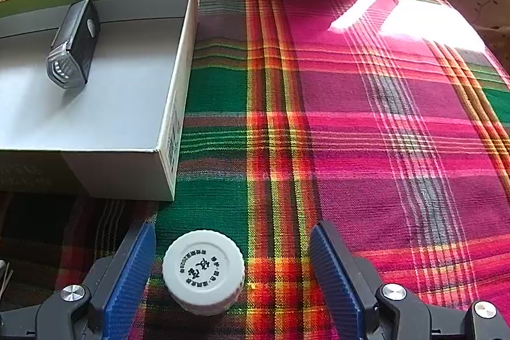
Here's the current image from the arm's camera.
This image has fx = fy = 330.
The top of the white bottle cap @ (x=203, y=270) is 0.019 m above the table.
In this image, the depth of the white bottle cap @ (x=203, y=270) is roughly 0.099 m.
